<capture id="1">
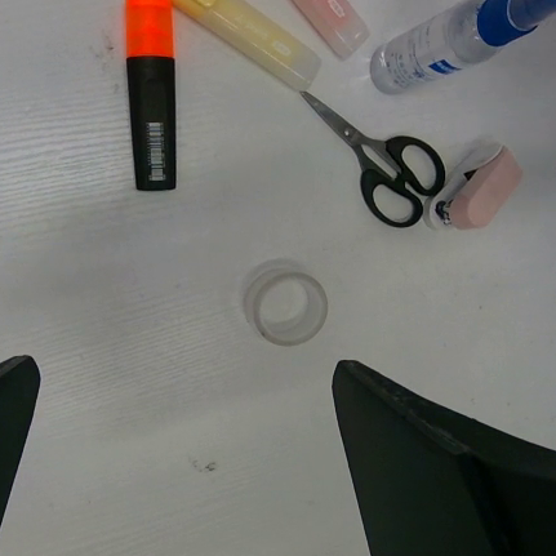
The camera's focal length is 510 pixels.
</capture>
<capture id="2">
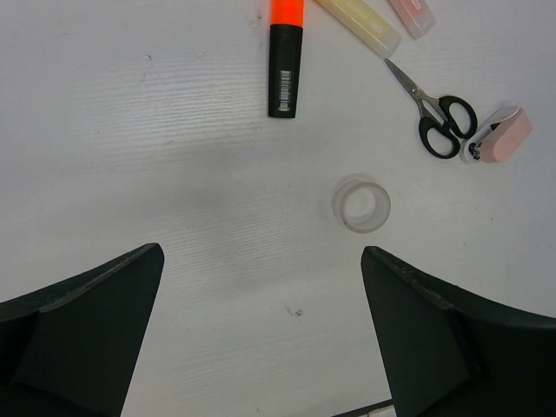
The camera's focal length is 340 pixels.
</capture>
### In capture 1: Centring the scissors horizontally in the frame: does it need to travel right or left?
left

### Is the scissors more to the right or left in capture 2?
right

